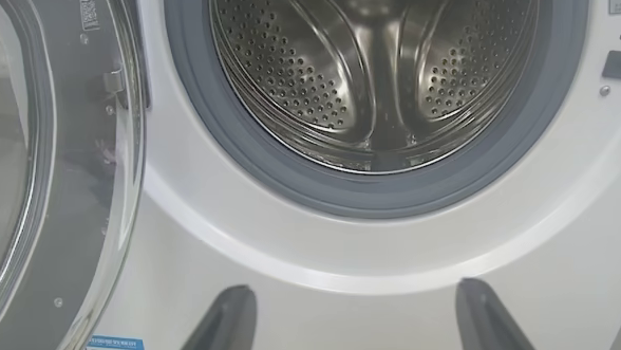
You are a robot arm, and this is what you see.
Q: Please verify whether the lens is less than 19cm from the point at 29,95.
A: No
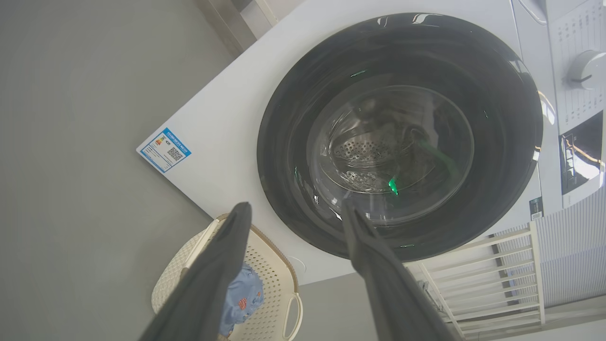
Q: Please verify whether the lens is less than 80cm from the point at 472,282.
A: No
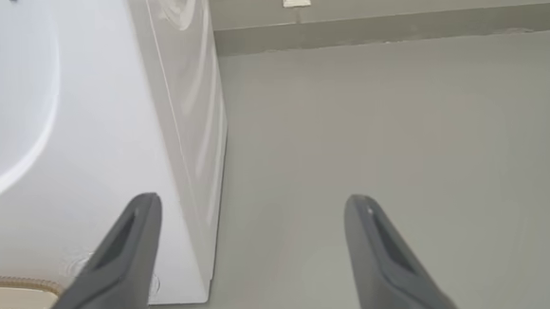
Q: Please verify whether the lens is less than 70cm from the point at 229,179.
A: No
